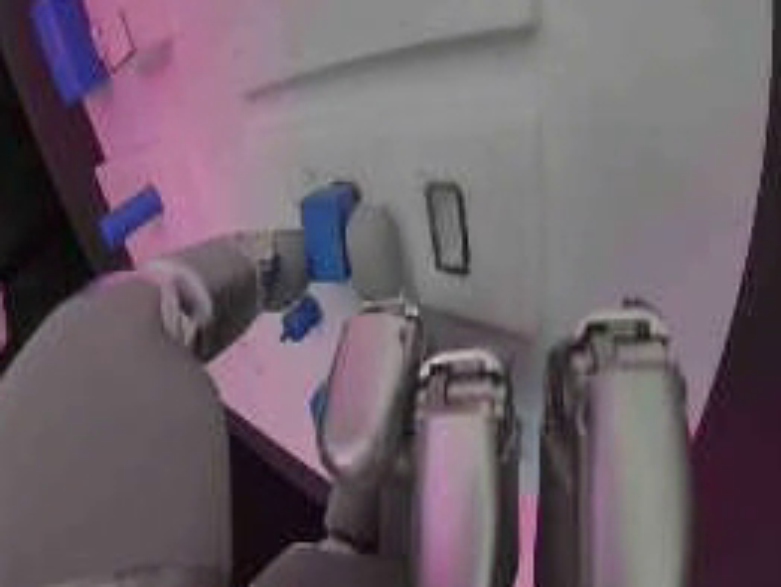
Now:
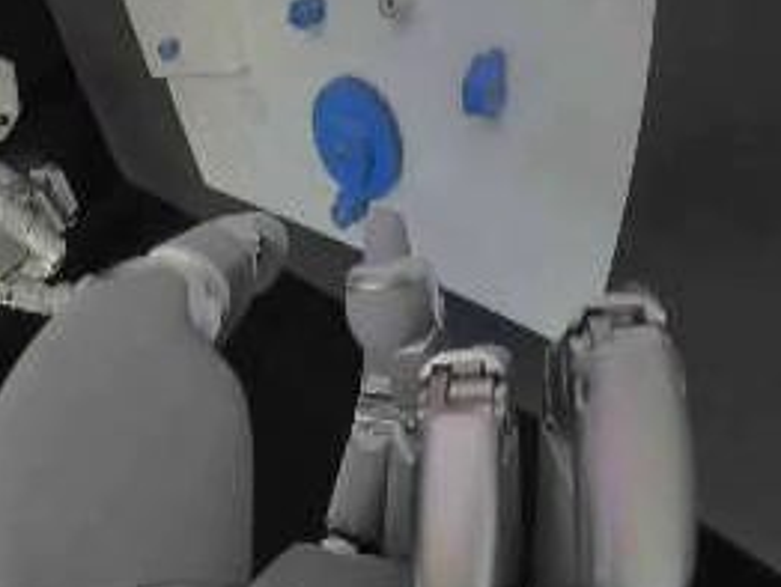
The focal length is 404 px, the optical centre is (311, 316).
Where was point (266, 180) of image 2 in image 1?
[270, 424]
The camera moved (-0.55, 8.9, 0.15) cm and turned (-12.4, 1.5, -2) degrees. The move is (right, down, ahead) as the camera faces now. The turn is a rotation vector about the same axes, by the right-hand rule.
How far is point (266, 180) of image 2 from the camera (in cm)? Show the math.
In image 1: (270, 424)
Lens distortion: too large to triangulate
Estimated depth ≈ 32.8 cm
